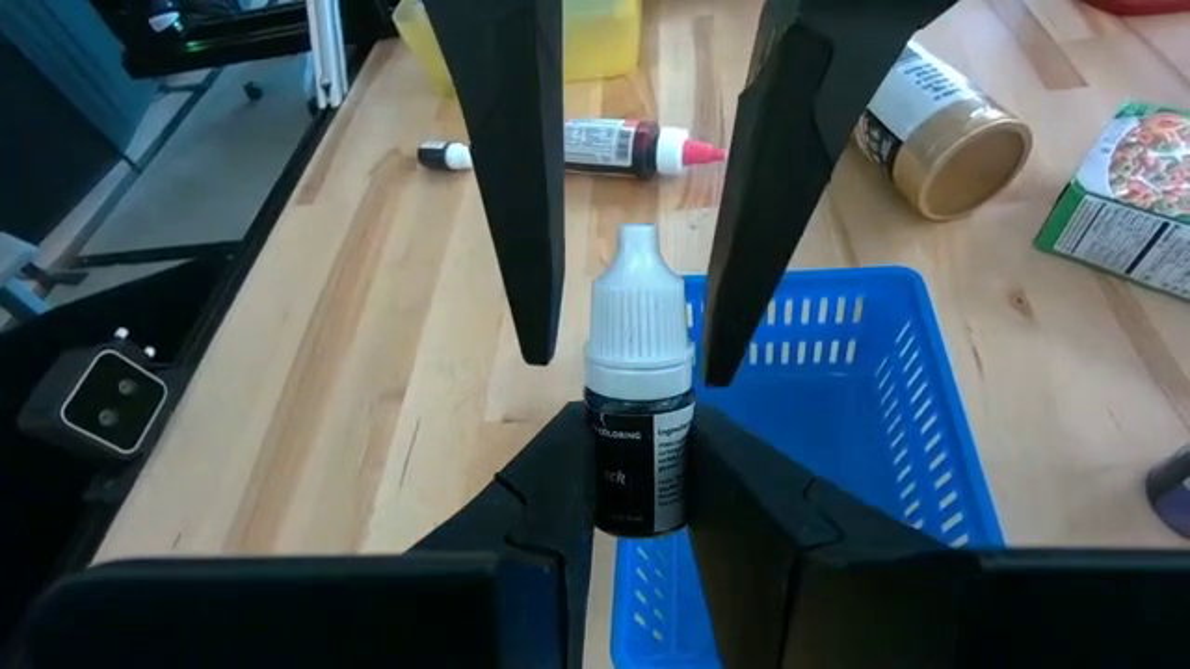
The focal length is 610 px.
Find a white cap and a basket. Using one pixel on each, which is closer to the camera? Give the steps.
White cap: at (638, 342), depth ~ 8.8 cm
Basket: at (845, 393), depth ~ 27.0 cm
Compare the depths: 8.8 < 27.0
Closer to the camera: white cap
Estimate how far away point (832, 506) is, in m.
0.067
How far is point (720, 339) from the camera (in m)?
0.092
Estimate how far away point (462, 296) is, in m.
0.354
